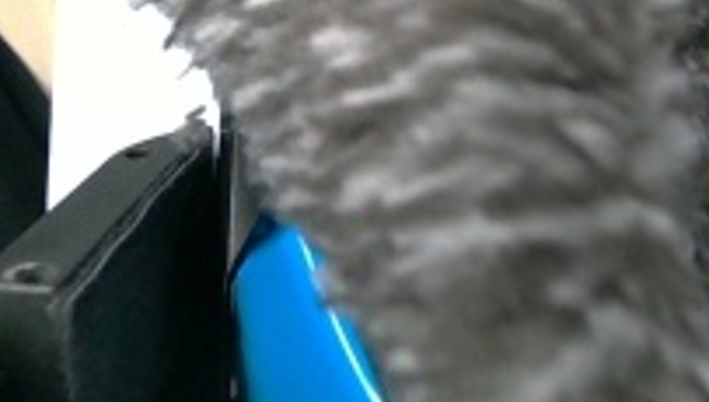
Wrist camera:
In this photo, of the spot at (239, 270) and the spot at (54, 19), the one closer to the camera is the spot at (239, 270).
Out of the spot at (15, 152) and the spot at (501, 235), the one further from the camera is the spot at (15, 152).
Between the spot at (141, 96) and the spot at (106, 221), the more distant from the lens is the spot at (141, 96).
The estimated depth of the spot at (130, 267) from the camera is 74 millimetres.
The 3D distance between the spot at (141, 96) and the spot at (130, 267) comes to 51 millimetres.
